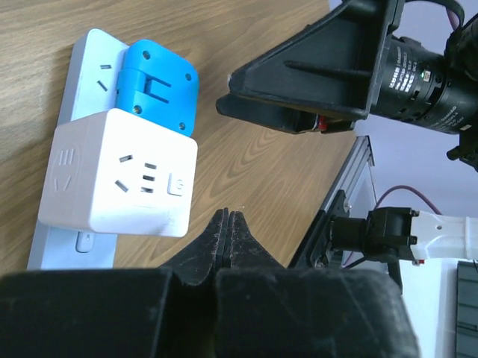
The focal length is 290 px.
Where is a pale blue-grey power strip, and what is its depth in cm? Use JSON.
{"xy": [58, 249], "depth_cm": 17.0}
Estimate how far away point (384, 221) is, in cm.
47.1
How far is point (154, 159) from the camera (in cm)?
15.1
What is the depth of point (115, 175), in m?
0.135
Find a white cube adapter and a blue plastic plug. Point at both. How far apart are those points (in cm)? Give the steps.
White cube adapter: pixel (120, 171), depth: about 13.7 cm
Blue plastic plug: pixel (158, 82), depth: about 20.5 cm
Offset in the image plane: about 6.6 cm
Depth offset = 20.5 - 13.7 = 6.8 cm
Straight-line distance = sqrt(offset in the image plane^2 + depth offset^2) = sqrt(6.6^2 + 6.8^2) = 9.5 cm
